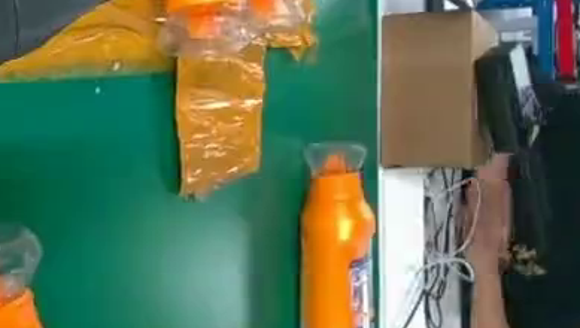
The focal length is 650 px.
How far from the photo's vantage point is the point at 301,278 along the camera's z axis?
0.663m

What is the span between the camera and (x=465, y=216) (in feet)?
3.994

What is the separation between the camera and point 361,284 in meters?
0.644

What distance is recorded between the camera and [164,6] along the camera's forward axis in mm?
440

